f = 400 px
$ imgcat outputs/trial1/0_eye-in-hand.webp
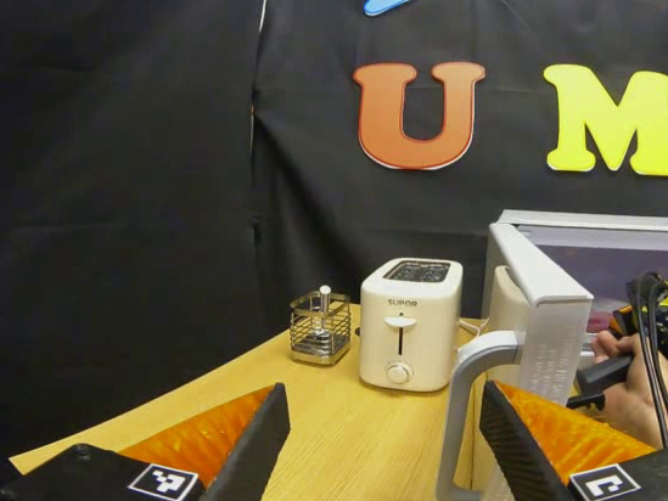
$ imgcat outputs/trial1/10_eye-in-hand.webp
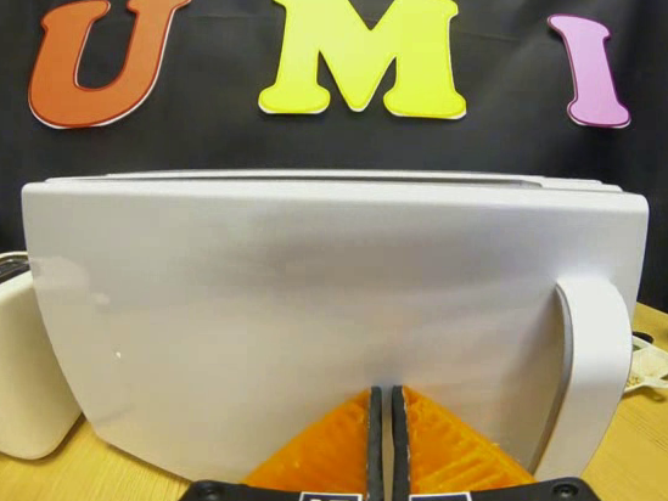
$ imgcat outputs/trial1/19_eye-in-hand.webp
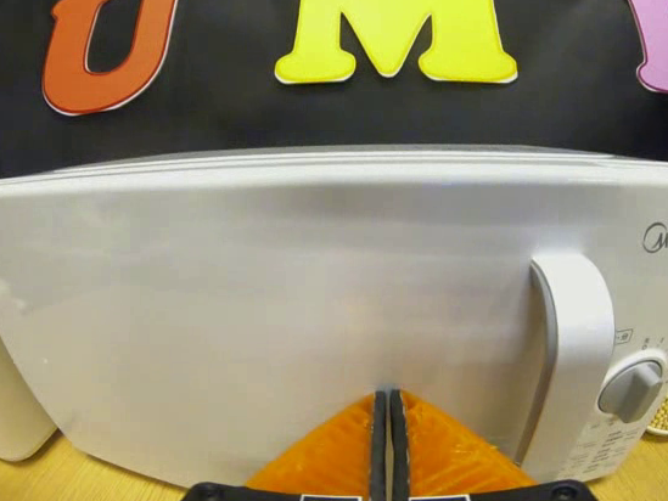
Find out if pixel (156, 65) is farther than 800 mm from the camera No.
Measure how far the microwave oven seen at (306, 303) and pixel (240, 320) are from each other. Approximately 27 mm.
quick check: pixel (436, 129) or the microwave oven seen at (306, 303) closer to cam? The microwave oven seen at (306, 303).
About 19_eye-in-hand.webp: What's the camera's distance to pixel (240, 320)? Approximately 136 mm.
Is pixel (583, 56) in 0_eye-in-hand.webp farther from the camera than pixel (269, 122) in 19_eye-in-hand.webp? Yes.
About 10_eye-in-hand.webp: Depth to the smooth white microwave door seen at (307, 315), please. Approximately 134 mm.
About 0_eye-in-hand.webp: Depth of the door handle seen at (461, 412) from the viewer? Approximately 183 mm.
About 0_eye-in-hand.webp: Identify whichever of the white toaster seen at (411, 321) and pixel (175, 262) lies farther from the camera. Pixel (175, 262).
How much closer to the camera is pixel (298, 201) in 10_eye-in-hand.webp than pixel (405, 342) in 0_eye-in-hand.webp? 323 mm.
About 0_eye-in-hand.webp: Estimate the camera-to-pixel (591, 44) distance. Approximately 646 mm.
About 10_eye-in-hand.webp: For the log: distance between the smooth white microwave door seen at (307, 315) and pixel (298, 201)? Approximately 45 mm.
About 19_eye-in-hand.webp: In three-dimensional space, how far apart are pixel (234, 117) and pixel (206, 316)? Approximately 453 mm.
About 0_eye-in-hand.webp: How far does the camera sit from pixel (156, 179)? Approximately 769 mm.
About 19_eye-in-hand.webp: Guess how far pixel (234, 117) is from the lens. Approximately 511 mm.
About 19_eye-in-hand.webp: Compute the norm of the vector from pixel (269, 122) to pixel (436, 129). Approximately 232 mm.
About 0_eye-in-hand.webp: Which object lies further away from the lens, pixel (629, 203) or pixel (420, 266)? Pixel (629, 203).
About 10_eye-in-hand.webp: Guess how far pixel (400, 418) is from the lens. Approximately 117 mm.
